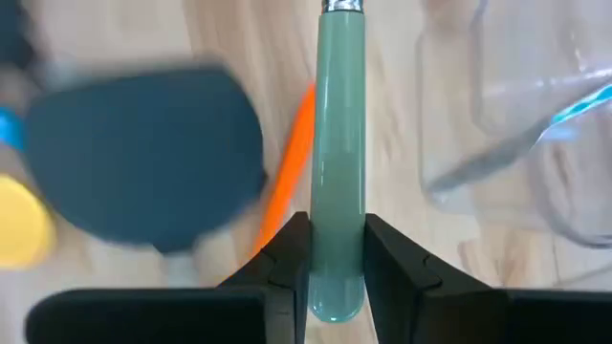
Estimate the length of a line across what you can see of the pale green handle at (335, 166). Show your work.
True span ≈ 1.5 cm
Edge pixels: (312, 166), (363, 167)
Span in the image = √((363 − 312)² + (167 − 166)²) = 51 px
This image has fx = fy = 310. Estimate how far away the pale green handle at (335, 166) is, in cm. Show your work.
Depth = focal length × true span / span in the image = 310 × 1.5 / 51 = 9.1 cm
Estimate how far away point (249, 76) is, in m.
0.214
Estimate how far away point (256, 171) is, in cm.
19.2
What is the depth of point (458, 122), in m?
0.232
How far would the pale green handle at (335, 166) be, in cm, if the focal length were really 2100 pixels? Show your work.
Depth = focal length × true span / span in the image = 2100 × 1.5 / 51 = 61.8 cm
